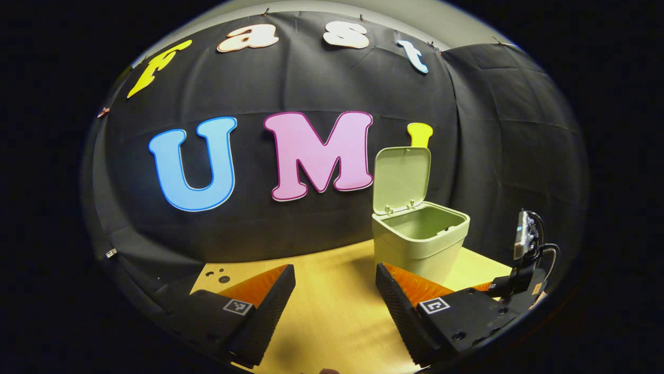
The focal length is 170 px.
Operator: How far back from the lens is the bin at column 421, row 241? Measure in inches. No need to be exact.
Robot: 10 inches
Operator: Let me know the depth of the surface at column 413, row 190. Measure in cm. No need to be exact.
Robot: 45 centimetres
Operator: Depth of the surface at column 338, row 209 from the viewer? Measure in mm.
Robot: 590 millimetres
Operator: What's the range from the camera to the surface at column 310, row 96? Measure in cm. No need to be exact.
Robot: 45 centimetres
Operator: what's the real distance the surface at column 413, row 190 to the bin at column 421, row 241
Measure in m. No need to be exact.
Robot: 0.22 metres
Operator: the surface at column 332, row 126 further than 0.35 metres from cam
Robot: yes
